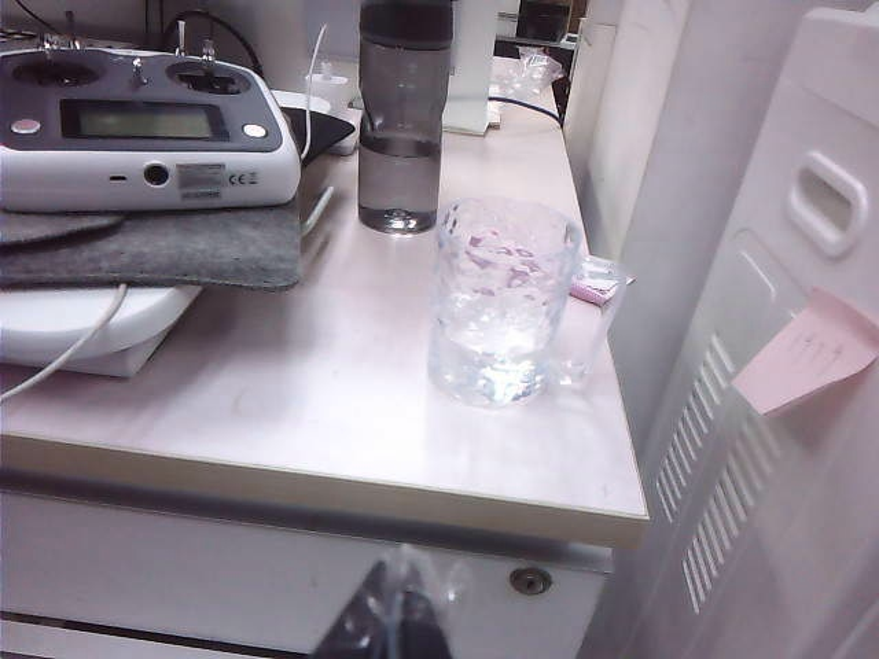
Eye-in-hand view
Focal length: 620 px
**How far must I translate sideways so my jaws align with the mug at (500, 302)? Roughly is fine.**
Right: 32 millimeters

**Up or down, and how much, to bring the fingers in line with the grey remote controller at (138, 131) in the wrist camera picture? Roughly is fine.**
Up: 7 millimeters

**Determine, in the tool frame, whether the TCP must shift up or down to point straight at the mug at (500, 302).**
Down

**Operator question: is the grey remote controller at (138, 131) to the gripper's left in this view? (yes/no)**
Yes

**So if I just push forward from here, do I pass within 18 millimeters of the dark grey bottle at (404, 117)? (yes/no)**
No

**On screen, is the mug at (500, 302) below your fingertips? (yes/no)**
No

